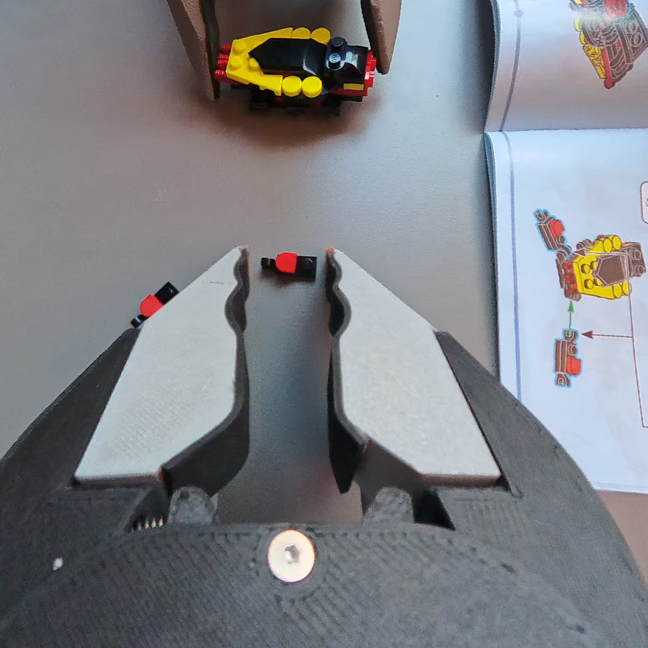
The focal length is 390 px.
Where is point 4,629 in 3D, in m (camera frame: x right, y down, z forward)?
(-0.036, 0.034, 0.043)

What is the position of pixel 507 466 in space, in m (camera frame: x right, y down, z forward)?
(0.030, 0.023, 0.071)

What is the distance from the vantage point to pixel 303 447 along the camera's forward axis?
14.5 cm

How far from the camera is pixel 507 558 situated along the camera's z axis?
0.059 m

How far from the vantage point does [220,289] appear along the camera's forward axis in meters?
0.106

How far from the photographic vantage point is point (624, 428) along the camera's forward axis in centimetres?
14.5

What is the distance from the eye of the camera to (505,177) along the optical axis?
15.2 cm

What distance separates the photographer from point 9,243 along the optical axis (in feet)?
0.518

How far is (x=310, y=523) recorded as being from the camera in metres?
0.142

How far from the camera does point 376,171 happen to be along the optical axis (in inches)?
6.33

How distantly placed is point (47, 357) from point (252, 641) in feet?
0.494

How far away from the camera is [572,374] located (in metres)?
0.147

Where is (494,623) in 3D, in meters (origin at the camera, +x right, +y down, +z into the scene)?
(0.019, 0.034, 0.050)

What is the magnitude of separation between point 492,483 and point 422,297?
92 millimetres
